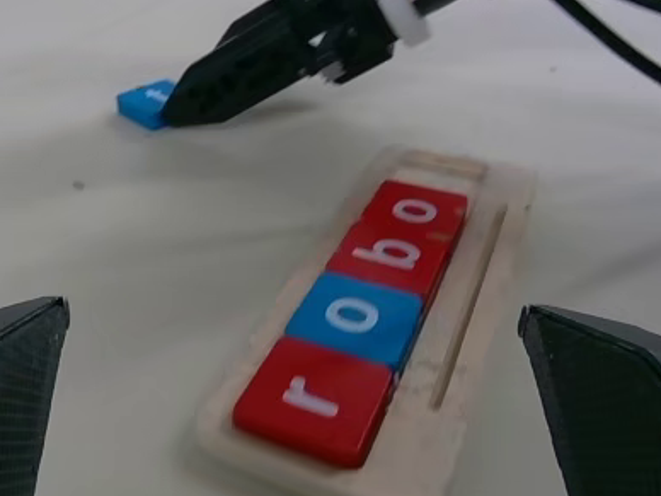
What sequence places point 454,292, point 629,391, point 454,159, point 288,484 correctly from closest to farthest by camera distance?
1. point 629,391
2. point 288,484
3. point 454,292
4. point 454,159

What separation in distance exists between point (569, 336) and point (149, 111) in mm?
254

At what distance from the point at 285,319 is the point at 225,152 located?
0.401 feet

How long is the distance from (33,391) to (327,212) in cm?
18.4

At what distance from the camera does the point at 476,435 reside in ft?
0.592

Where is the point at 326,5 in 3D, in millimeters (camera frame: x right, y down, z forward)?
(-2, -95, 270)

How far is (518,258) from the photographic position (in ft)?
0.799

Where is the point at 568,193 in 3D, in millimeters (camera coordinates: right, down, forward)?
(94, -21, 279)

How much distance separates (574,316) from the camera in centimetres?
9.8

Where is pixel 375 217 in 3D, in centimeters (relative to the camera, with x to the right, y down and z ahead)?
(1.5, -1.0, 23.1)

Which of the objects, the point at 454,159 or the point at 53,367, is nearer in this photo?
the point at 53,367

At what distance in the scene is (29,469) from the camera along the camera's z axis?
0.081m

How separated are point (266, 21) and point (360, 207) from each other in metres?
0.094

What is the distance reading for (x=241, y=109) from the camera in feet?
0.993

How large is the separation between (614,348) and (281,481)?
9.4cm

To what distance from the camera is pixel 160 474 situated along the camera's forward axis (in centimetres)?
16.1

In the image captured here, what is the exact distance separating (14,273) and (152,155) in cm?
9.2

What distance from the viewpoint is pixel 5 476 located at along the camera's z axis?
0.238 feet

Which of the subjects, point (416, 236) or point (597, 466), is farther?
point (416, 236)

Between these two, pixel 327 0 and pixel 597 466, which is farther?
pixel 327 0

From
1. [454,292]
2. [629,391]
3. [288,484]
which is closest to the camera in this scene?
[629,391]

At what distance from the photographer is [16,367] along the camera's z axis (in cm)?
7.4

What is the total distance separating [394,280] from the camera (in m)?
0.201
